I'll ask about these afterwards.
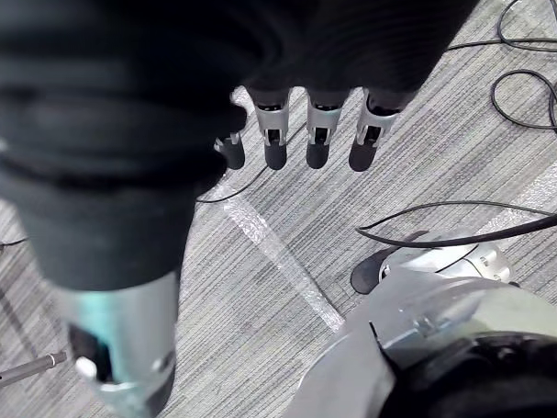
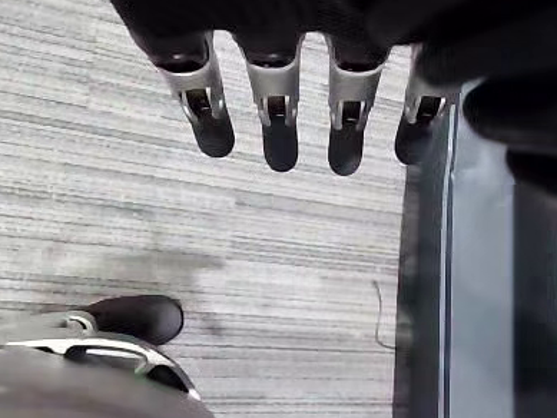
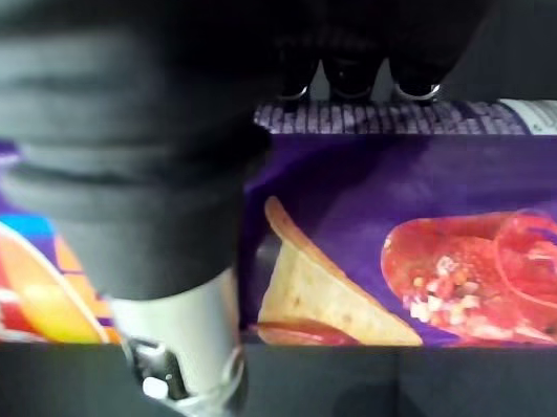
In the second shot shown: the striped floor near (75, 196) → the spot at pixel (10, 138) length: 3.8 in
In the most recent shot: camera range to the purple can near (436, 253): 3.1 in
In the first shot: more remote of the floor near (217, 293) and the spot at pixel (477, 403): the floor near (217, 293)
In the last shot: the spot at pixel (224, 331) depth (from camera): 2.8 in
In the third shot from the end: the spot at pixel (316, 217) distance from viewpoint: 24.1 in
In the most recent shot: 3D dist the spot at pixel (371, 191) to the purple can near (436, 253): 0.9 in
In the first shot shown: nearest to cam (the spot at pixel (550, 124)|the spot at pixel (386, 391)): the spot at pixel (386, 391)
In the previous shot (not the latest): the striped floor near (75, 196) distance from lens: 22.5 in
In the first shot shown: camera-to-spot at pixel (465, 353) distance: 4.3 in
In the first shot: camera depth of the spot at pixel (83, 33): 1.5 in
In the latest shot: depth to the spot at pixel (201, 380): 2.9 in
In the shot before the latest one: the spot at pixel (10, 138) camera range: 22.5 in
